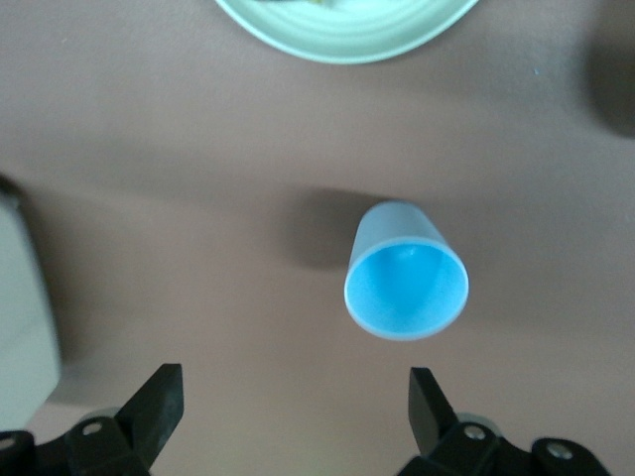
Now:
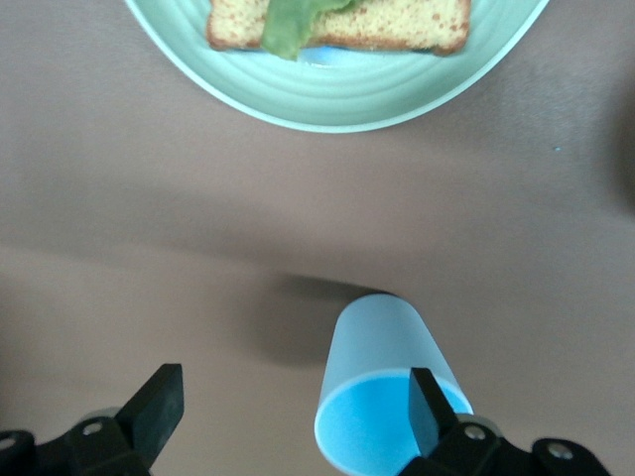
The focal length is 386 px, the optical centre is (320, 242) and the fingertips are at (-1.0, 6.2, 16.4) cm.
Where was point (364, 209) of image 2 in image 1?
[376, 130]
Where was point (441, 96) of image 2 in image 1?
[435, 28]
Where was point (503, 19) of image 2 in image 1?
out of view
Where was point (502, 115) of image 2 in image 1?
[489, 46]
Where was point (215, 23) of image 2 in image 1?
out of view
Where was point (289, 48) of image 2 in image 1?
out of view
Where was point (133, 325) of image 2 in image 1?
[190, 244]
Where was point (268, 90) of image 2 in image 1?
[298, 31]
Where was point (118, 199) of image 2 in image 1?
[177, 132]
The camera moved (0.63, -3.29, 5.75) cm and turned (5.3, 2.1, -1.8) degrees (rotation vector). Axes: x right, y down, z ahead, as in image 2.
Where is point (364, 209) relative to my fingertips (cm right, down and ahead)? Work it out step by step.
Match in image 1: (376, 130)
Lens distortion: small
Without the rotation = (376, 130) rotated by (-5.3, -2.1, 1.8) degrees = (363, 170)
Shift in y = 170 - 209 = -39 px
Pixels from centre = 170 - 242 = -72 px
Depth = (focal length · move down - pixels from centre · move ahead) / shift = (386 · (-3.29) - (-72) · 5.75) / (-39) = (-1269.94 - (-414)) / (-39) = -855.94 / (-39) = 21.9 cm
Right of the camera = (x - centre x) · depth / focal length = (364 - 320) · 21.9 / 386 = 2.5 cm
Down from the camera = (y - centre y) · depth / focal length = (209 - 242) · 21.9 / 386 = -1.9 cm
From the fingertips = (right, down, depth) - fingertips = (2.5, -1.9, 21.9) - (-1.0, 6.2, 16.4) = (3.5, -8.1, 5.5) cm
Would closing now pinch that exact spot? no
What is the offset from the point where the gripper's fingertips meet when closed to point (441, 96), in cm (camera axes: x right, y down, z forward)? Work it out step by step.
Match in image 1: (435, 28)
Lens distortion: small
Without the rotation = (435, 28) rotated by (-5.3, -2.1, 1.8) degrees = (421, 78)
Shift in x = 421 - 441 = -20 px
Pixels from centre = 421 - 320 = 101 px
Depth = (focal length · move right - pixels from centre · move ahead) / shift = (386 · 0.63 - 101 · 5.75) / (-20) = (243.18 - 580.75) / (-20) = -337.57 / (-20) = 16.9 cm
Right of the camera = (x - centre x) · depth / focal length = (441 - 320) · 16.9 / 386 = 5.3 cm
Down from the camera = (y - centre y) · depth / focal length = (96 - 242) · 16.9 / 386 = -6.4 cm
From the fingertips = (right, down, depth) - fingertips = (5.3, -6.4, 16.9) - (-1.0, 6.2, 16.4) = (6.3, -12.6, 0.5) cm
Would closing now pinch that exact spot? no
